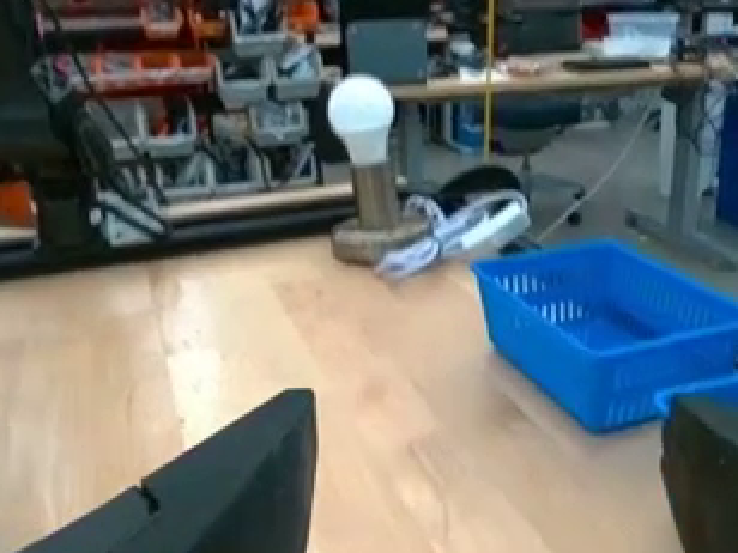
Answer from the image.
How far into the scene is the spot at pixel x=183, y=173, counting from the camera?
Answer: 249.8 cm
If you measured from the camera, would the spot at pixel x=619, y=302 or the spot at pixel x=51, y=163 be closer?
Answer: The spot at pixel x=619, y=302
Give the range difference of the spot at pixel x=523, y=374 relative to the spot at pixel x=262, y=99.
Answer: -185.7 cm
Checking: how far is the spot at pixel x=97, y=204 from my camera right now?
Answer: 73.0 cm
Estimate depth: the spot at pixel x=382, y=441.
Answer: 43.2 cm
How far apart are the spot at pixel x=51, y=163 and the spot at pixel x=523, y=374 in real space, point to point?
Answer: 45.1 cm
